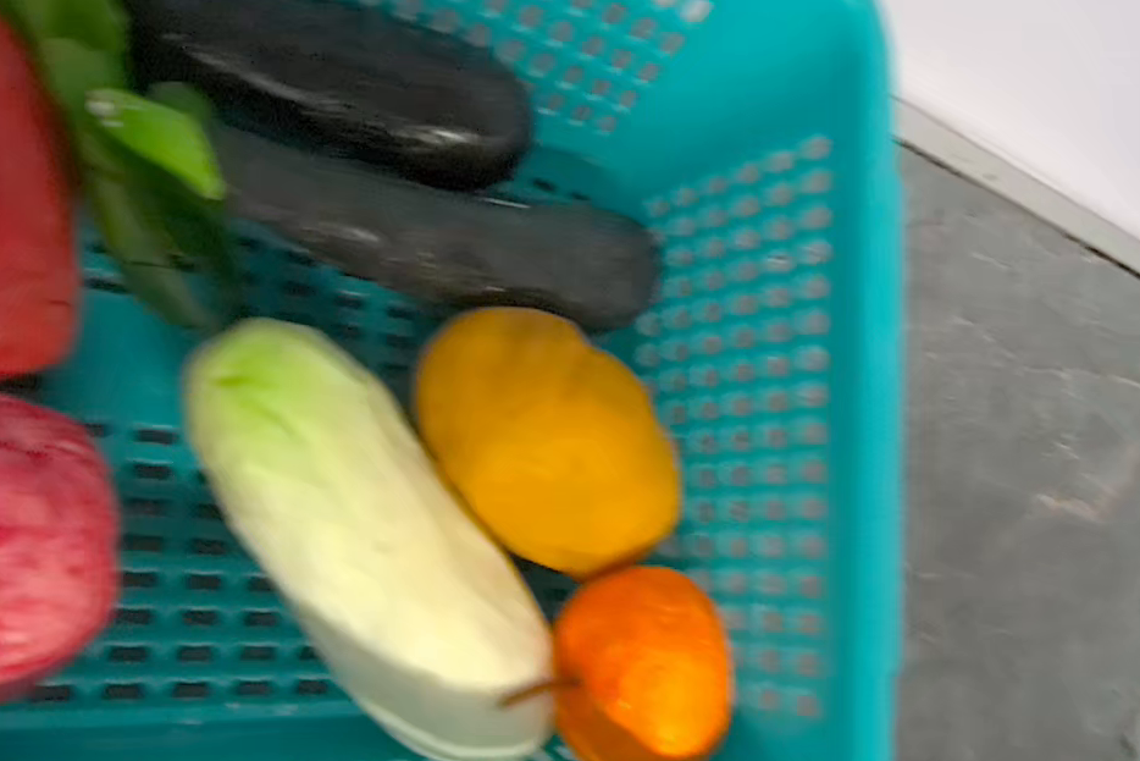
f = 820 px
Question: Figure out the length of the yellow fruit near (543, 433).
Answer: approximately 8.3 centimeters

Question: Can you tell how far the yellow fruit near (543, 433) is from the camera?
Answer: approximately 22.4 centimeters

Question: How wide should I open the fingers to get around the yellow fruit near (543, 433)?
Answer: approximately 5.9 centimeters

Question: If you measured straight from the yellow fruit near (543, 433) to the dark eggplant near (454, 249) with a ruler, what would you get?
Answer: approximately 5.4 centimeters

